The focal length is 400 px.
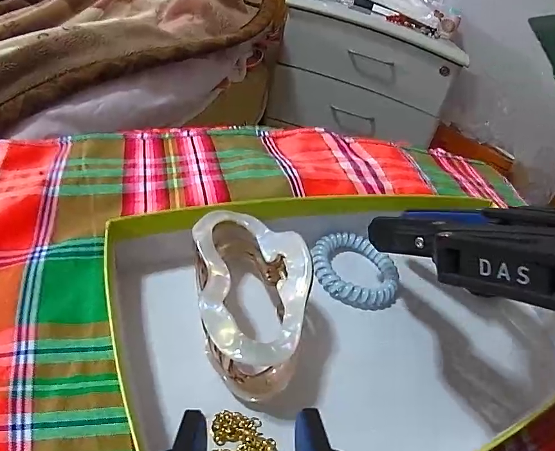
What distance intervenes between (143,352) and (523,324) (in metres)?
0.24

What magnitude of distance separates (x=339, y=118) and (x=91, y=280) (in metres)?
0.80

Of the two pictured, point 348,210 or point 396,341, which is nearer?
point 396,341

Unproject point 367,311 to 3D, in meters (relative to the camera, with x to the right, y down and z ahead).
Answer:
(0.049, 0.045, 0.205)

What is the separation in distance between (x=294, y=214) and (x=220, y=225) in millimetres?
49

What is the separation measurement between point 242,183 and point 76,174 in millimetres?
112

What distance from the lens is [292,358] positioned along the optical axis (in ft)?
0.47

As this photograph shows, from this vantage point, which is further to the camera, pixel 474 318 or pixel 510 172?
pixel 510 172

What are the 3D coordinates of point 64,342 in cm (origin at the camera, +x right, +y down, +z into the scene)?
(-9.6, 4.9, 15.5)

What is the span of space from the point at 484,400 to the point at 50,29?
95.4 centimetres

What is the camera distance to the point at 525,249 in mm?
112

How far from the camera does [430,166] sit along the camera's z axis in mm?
367

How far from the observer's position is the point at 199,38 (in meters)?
0.59

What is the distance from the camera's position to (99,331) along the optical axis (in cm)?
16.4

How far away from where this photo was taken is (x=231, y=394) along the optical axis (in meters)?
0.15

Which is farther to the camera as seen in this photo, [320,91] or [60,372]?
[320,91]

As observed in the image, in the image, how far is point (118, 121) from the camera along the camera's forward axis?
45.1cm

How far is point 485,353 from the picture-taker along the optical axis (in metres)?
0.20

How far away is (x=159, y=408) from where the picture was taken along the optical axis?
0.14 m

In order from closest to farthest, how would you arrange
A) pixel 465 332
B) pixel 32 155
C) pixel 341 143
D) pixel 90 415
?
pixel 90 415 < pixel 465 332 < pixel 32 155 < pixel 341 143

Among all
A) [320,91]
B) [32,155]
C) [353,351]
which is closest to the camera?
[353,351]

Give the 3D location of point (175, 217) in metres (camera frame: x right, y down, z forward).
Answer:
(-0.050, -0.005, 0.190)

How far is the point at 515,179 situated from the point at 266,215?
4.020 feet
